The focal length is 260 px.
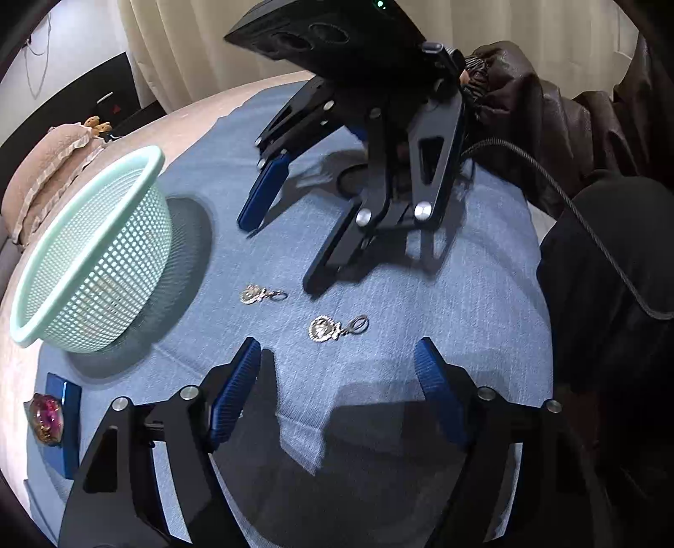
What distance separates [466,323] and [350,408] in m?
0.079

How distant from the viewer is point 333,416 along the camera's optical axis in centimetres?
11.0

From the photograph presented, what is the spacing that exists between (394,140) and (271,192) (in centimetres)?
9.9

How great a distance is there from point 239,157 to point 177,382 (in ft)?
0.831

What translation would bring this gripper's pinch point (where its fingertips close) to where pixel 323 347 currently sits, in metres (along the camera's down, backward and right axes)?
(0.003, -0.002, -0.007)

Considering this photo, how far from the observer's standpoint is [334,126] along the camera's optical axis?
151mm

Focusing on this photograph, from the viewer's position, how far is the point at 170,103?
43.71 inches

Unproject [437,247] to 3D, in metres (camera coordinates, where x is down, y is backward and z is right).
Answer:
(-0.018, -0.164, 0.067)

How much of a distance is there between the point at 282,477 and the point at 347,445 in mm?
36

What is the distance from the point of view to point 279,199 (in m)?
0.213

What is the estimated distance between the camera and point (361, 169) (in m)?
0.220

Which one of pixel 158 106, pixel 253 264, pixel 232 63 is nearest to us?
pixel 253 264

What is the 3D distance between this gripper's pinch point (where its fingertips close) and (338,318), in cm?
1.5

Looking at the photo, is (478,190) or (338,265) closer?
(338,265)

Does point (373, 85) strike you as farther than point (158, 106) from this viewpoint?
No

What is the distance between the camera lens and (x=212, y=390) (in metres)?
0.074

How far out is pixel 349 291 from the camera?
0.495ft

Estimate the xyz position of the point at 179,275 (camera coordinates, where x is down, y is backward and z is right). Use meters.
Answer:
(0.001, -0.176, -0.123)

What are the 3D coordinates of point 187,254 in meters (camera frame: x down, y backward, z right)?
(-0.017, -0.189, -0.123)

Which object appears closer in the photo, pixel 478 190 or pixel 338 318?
pixel 338 318

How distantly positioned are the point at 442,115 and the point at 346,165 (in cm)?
13.7

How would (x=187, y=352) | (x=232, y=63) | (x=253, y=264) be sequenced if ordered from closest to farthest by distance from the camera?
(x=187, y=352)
(x=253, y=264)
(x=232, y=63)

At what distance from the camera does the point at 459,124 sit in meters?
0.098

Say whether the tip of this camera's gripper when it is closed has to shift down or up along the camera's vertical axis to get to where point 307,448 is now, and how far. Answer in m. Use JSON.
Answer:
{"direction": "down", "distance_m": 0.047}

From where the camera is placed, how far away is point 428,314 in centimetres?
13.7

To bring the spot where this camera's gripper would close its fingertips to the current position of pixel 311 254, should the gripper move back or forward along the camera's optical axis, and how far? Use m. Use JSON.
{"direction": "forward", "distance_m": 0.040}

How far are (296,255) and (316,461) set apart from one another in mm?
126
